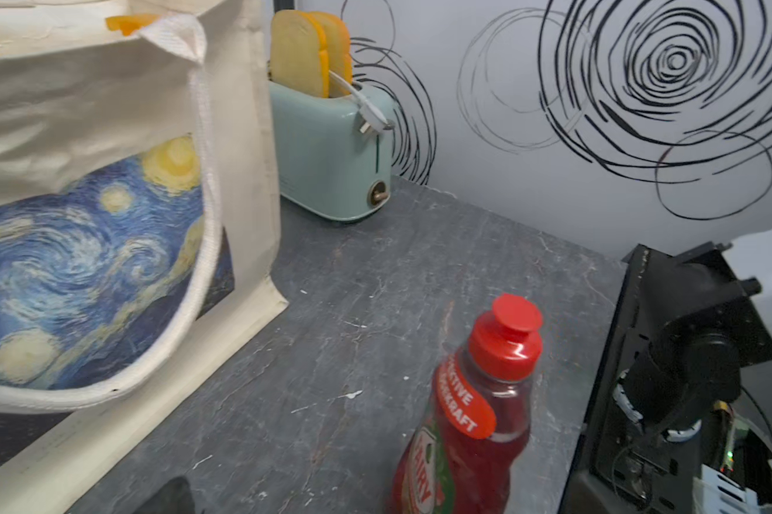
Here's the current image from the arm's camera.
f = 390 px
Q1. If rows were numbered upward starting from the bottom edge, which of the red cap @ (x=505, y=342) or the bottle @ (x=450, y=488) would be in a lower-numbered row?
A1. The bottle.

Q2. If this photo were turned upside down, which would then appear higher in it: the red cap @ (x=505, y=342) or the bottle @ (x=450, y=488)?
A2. The bottle.

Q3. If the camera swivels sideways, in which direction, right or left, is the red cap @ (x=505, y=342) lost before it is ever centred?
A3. Left.

